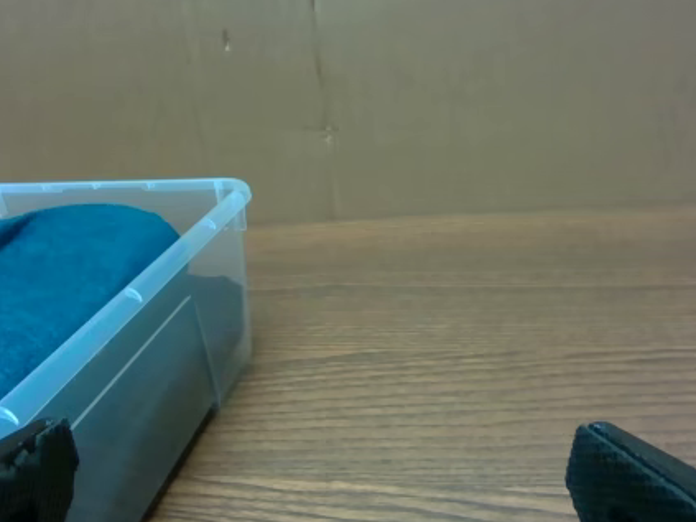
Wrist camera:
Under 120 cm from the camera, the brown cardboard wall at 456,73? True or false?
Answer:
true
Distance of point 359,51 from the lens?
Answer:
58.1 cm
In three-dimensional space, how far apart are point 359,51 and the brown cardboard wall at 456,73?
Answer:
10.8 cm
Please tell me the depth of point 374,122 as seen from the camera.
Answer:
61.3 cm
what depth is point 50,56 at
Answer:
60.7 cm
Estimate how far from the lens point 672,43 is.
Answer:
55.5 cm
